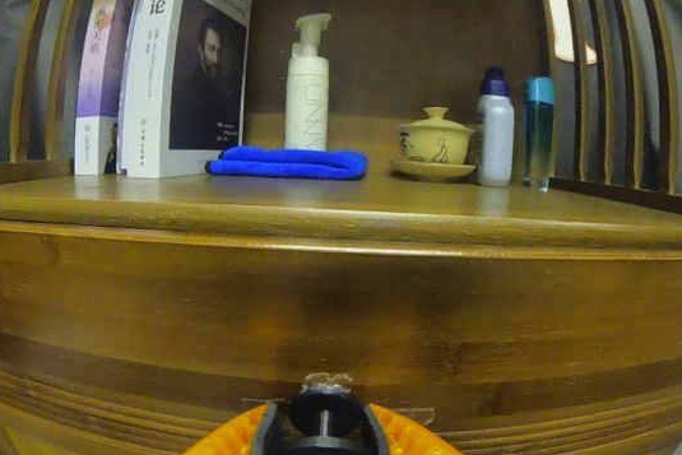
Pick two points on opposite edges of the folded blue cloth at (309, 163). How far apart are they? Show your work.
True size ~ 13.8 cm
Edge pixels: (216, 159), (367, 167)
Size in the image = sqrt((367 - 216)**2 + (167 - 159)**2) = 151 px
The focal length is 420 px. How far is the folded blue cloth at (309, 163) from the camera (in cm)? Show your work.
Distance from the camera = focal length * true size / size in the image = 420 * 13.8 / 151 = 38.4 cm
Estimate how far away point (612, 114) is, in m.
0.32
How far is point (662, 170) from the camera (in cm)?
24.8
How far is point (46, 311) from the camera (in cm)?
16.8
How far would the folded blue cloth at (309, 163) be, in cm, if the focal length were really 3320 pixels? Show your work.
Distance from the camera = focal length * true size / size in the image = 3320 * 13.8 / 151 = 303.4 cm
